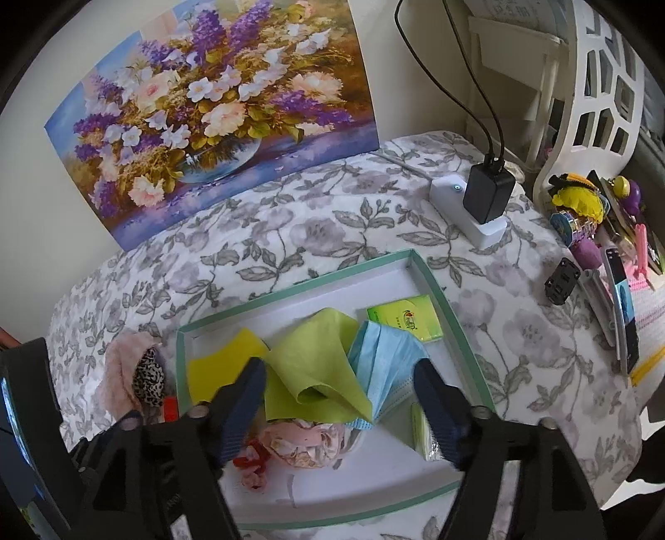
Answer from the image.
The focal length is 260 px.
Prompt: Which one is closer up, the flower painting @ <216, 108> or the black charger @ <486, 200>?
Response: the black charger

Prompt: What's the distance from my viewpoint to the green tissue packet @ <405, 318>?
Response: 22.7 centimetres

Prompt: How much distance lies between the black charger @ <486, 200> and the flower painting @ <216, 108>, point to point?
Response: 40.6 centimetres

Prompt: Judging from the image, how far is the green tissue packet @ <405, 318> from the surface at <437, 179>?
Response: 21.3 centimetres

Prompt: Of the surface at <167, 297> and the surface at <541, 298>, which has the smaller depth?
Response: the surface at <541, 298>

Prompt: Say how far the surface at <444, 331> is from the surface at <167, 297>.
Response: 37.8 centimetres

